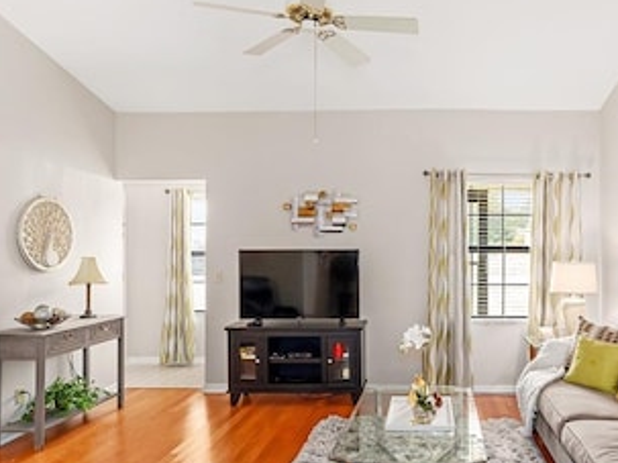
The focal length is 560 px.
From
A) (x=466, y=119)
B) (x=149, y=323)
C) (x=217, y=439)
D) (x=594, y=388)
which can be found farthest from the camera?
(x=149, y=323)

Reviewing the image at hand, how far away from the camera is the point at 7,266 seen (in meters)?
4.88

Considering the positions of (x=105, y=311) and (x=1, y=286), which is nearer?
(x=1, y=286)

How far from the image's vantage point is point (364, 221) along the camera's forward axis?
5592mm

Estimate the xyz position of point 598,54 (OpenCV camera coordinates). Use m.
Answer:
(2.37, -1.46, 4.27)

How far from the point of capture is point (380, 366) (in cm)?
550

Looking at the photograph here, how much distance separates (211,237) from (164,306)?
1.96m

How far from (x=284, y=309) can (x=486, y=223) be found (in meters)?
2.15

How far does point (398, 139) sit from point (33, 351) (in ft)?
11.4

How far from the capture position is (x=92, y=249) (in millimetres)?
5876

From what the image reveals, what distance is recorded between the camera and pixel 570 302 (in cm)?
477

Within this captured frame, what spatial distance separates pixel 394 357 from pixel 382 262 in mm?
951

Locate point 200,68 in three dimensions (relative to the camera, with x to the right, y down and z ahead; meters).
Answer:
(-0.87, -1.41, 5.23)

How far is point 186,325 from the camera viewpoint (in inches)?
288

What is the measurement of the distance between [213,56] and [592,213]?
3753mm

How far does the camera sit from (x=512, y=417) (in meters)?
4.41

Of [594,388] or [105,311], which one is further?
[105,311]

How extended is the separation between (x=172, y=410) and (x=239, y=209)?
1973 millimetres

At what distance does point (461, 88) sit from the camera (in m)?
5.05

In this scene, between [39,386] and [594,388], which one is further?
[39,386]

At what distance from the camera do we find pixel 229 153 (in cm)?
595

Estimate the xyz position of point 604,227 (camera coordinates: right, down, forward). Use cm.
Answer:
(287, -4, 502)

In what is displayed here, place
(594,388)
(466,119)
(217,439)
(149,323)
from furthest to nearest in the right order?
(149,323) > (466,119) > (217,439) > (594,388)
